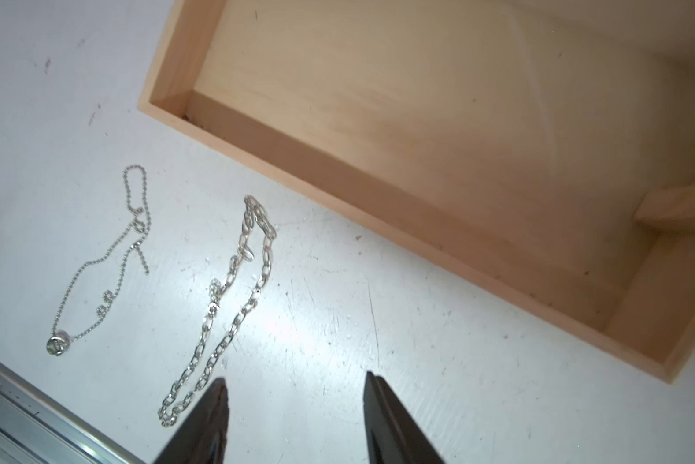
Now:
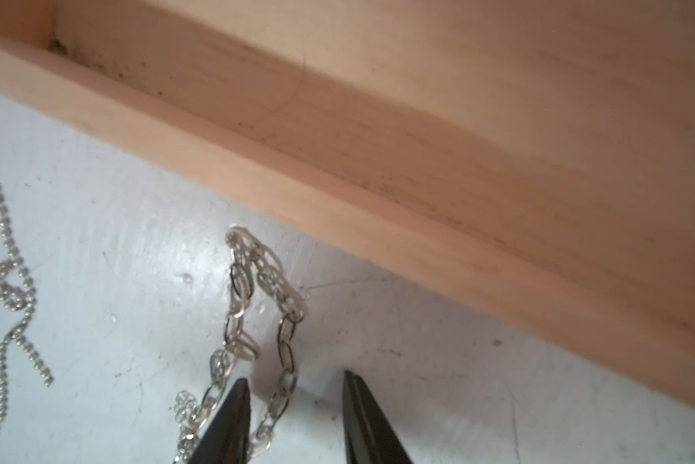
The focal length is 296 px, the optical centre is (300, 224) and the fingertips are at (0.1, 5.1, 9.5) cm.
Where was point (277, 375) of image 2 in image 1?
[261, 267]
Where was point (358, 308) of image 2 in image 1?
[300, 235]
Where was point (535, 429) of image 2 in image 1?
[380, 299]
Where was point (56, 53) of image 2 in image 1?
[184, 120]
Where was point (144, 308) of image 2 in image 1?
[202, 234]
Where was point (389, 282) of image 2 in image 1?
[313, 222]
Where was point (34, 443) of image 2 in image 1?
[129, 311]
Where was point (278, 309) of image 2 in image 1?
[265, 234]
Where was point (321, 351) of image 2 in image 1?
[282, 257]
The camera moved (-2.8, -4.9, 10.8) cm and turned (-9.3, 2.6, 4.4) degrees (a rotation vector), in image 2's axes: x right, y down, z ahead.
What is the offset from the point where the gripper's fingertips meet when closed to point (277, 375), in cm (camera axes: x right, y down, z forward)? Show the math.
In image 1: (261, 267)
Lens distortion: small
Corrected for the turn = (261, 267) rotated by (9.3, -2.6, -4.4) degrees = (249, 222)
Shift in y = 222 − 375 = -153 px
Pixels from centre = 222 − 224 = -2 px
Depth = (focal length × move down − pixels from centre × move ahead) ÷ shift = (296 × (-4.9) − (-2) × 10.8) ÷ (-153) = (-1450.4 − (-21.6)) ÷ (-153) = -1428.8 ÷ (-153) = 9.3 cm
Right of the camera ≈ -0.7 cm
Down from the camera ≈ 4.4 cm
From the fingertips = (right, down, depth) − fingertips = (-0.7, 4.4, 9.3) − (0.1, 5.1, 9.5) = (-0.8, -0.7, -0.2) cm
Would closing now pinch that exact spot? yes
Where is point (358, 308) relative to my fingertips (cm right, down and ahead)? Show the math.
In image 1: (300, 235)
Lens distortion: small
Corrected for the turn = (300, 235) rotated by (9.3, -2.6, -4.4) degrees = (285, 187)
Shift in y = 187 − 308 = -121 px
Pixels from centre = 187 − 224 = -37 px
Depth = (focal length × move down − pixels from centre × move ahead) ÷ shift = (296 × (-4.9) − (-37) × 10.8) ÷ (-121) = (-1450.4 − (-399.6)) ÷ (-121) = -1050.8 ÷ (-121) = 8.7 cm
Right of the camera ≈ 1.7 cm
Down from the camera ≈ 2.3 cm
From the fingertips = (right, down, depth) − fingertips = (1.7, 2.3, 8.7) − (0.1, 5.1, 9.5) = (1.6, -2.8, -0.8) cm
Would closing now pinch that exact spot? no
